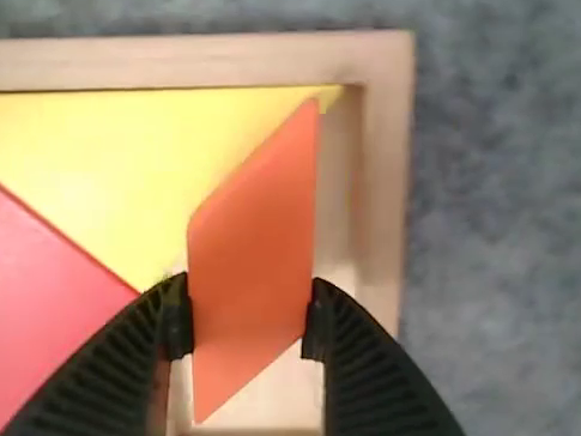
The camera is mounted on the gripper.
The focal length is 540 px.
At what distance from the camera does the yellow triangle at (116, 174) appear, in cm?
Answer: 12.6 cm
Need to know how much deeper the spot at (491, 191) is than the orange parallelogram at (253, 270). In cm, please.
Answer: 2.0 cm
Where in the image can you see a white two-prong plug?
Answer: not in view
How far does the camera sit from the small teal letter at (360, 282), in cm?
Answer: small teal letter not found
